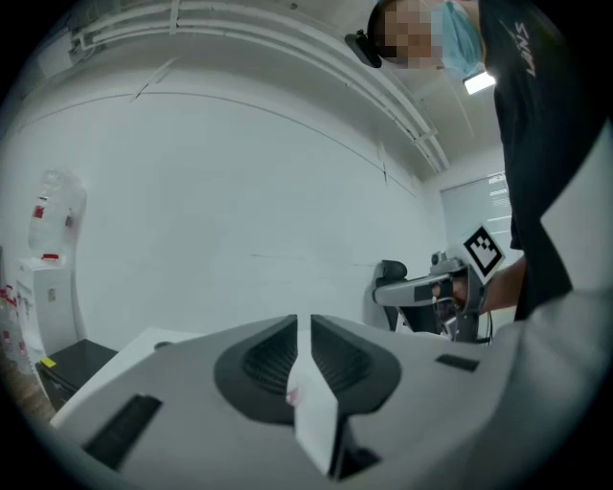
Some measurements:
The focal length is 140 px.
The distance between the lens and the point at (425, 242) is 189.4cm.
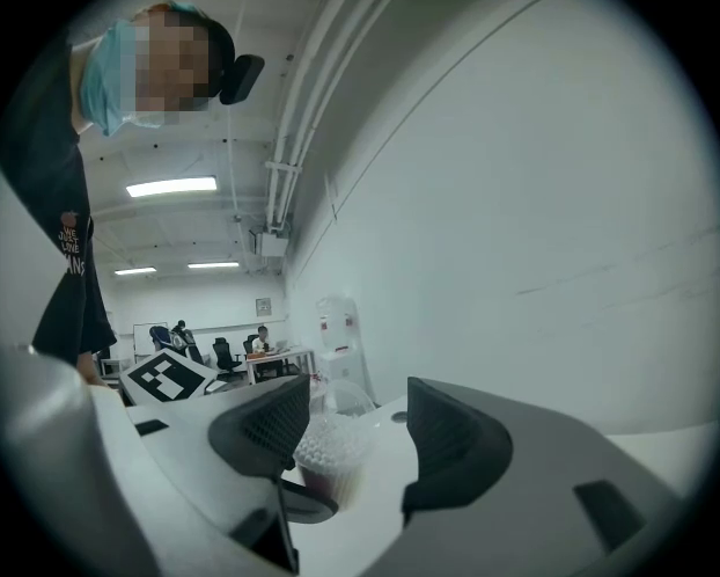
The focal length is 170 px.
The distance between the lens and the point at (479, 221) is 55.9cm.
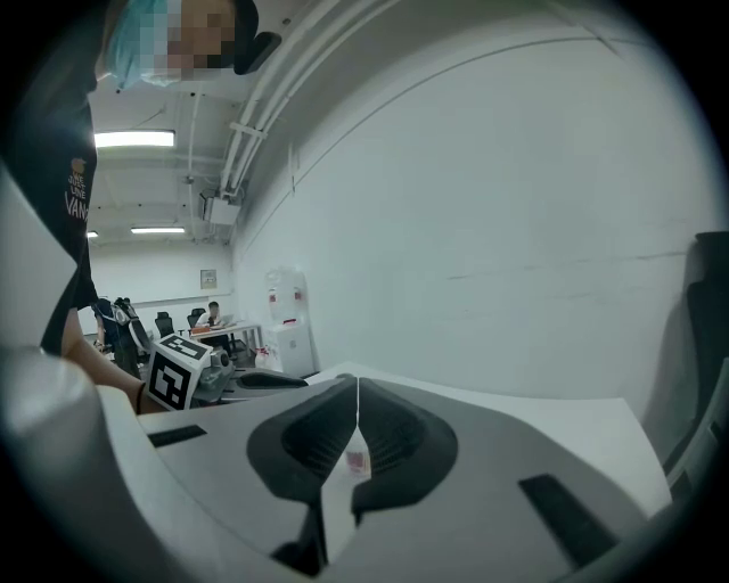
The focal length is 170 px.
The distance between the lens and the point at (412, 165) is 68.6cm.
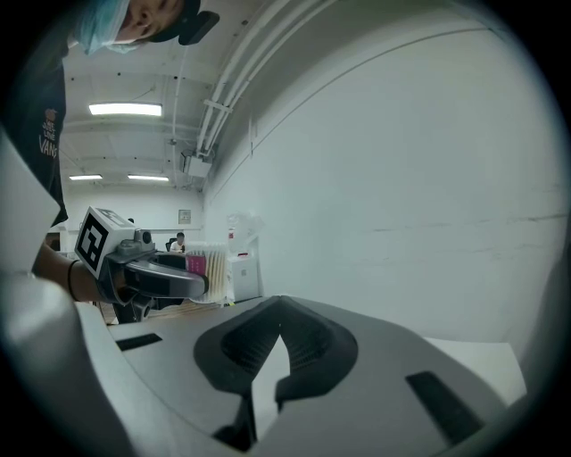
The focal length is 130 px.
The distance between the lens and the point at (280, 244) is 108.6cm.
